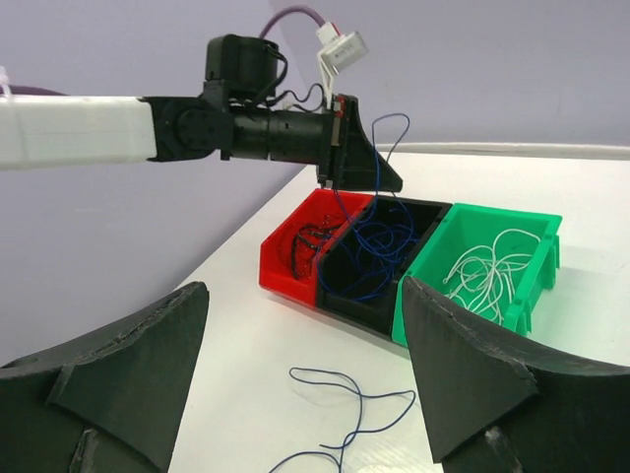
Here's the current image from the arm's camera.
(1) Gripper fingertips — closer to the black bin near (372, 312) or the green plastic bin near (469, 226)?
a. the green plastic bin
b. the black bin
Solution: b. the black bin
